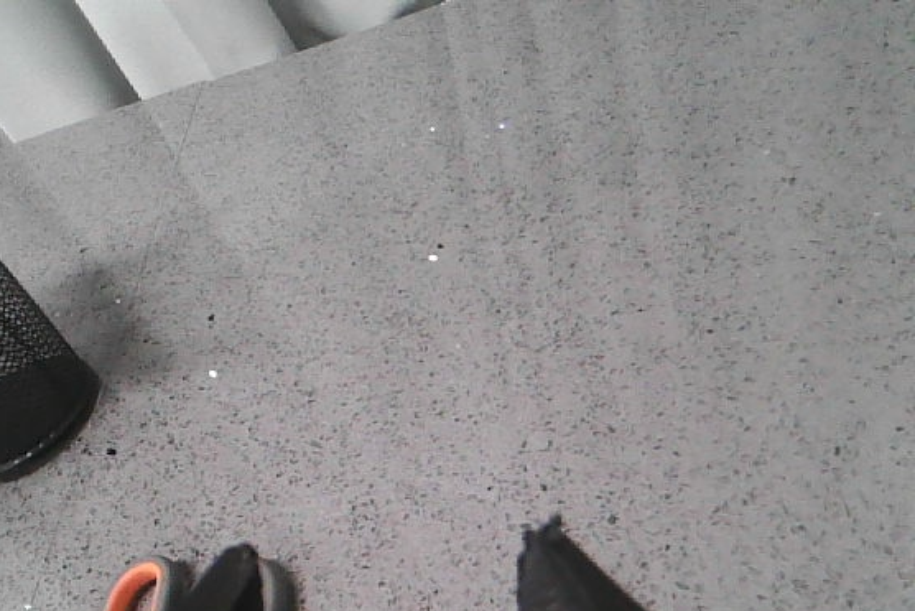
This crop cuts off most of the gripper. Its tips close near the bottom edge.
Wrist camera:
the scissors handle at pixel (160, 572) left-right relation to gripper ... left
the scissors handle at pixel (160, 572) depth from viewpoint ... 0.310 metres
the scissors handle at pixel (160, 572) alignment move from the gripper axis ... left: 0.088 metres, then down: 0.107 metres
